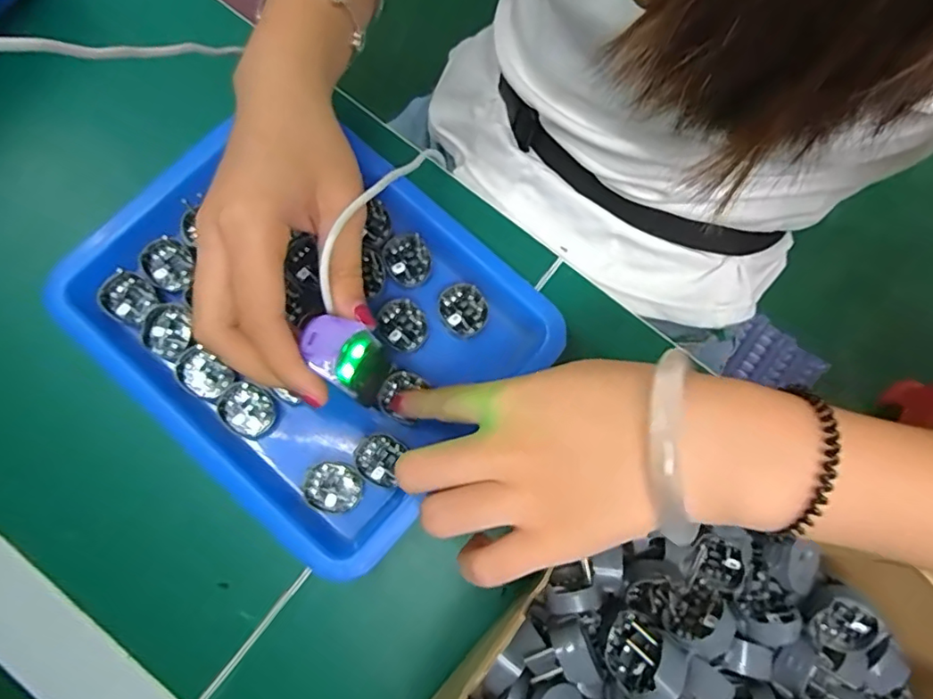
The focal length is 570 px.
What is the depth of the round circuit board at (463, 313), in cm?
30.9
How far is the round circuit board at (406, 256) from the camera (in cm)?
31.4
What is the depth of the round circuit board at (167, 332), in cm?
29.6
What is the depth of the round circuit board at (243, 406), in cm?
29.1
